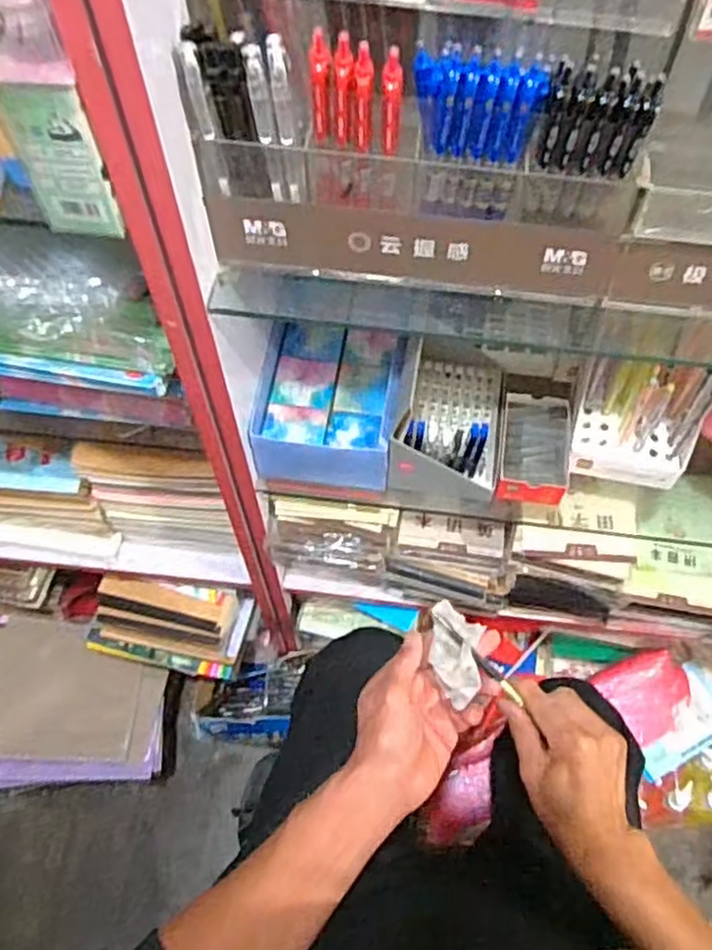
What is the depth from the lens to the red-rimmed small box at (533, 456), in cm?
74.5
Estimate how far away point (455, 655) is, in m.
0.594
